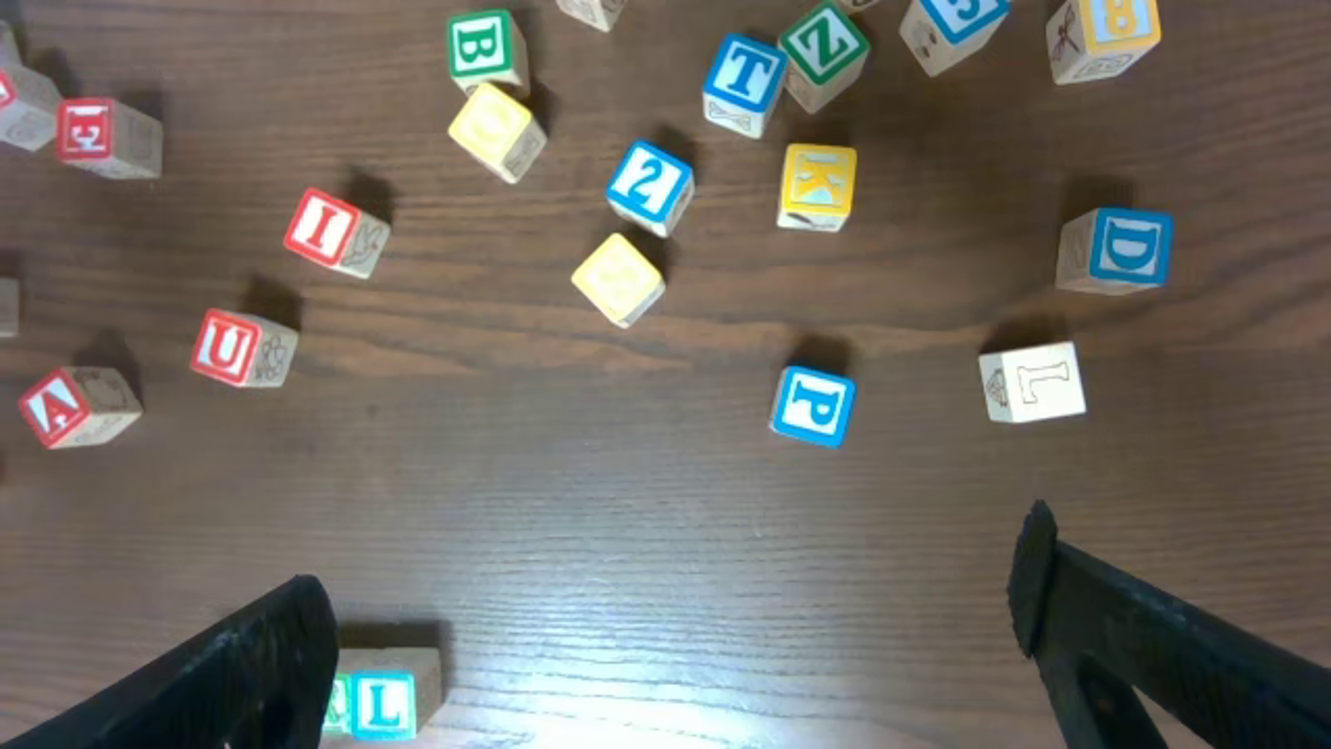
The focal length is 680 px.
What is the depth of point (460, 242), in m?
0.342
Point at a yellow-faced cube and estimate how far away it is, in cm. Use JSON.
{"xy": [620, 281], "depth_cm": 30.2}
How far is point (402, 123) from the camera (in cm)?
34.7
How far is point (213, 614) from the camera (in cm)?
34.7
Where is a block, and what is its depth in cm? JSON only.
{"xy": [80, 406], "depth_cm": 32.5}
